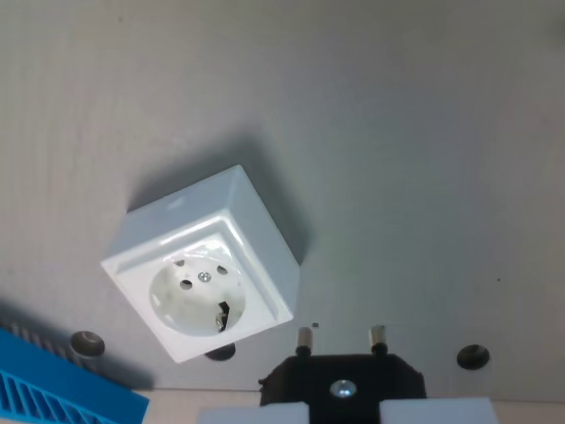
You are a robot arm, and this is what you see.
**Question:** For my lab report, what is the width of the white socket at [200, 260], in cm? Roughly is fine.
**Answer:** Something like 7 cm.

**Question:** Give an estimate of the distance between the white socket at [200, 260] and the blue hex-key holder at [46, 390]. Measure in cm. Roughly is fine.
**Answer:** 11 cm or so.

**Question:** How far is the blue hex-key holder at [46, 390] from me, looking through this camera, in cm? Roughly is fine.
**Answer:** Its depth is about 31 cm.

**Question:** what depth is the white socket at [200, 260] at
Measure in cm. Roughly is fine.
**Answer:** The depth is 27 cm.

